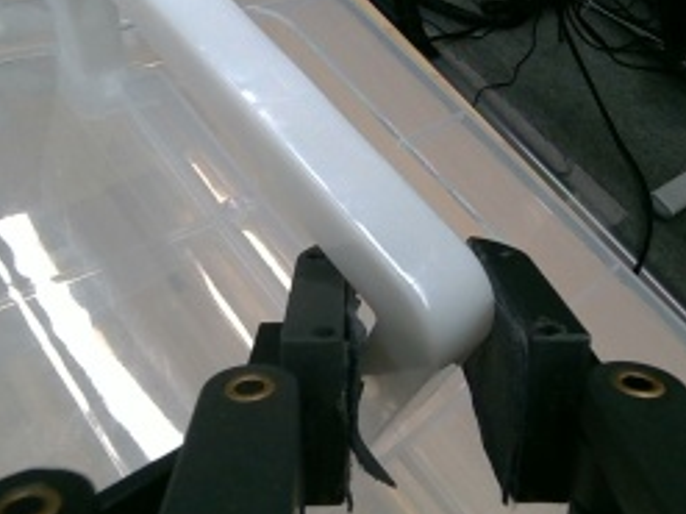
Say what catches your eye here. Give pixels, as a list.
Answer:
- white handle (273, 120)
- clear box lid (48, 273)

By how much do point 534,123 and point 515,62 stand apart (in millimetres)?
198

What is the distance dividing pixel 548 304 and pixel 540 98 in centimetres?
147.4

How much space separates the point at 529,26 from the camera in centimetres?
156.2

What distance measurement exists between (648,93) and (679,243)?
45.6cm

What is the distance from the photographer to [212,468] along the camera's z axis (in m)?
0.06

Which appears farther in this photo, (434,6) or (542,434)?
(434,6)

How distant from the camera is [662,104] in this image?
58.69 inches

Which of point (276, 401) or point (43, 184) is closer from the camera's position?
point (276, 401)

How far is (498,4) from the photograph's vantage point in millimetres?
1526

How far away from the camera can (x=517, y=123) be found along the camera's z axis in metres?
1.38

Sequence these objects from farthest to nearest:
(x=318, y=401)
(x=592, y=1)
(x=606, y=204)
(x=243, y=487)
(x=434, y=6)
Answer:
(x=592, y=1) > (x=434, y=6) > (x=606, y=204) > (x=318, y=401) > (x=243, y=487)

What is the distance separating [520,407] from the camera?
77mm

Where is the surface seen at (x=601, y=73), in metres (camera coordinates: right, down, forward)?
(0.661, -0.469, 1.510)

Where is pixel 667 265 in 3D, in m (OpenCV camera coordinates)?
(0.679, 0.017, 1.237)

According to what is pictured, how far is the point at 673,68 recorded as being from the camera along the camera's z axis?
1.54 metres

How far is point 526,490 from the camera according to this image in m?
0.08

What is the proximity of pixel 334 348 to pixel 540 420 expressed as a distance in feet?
0.09
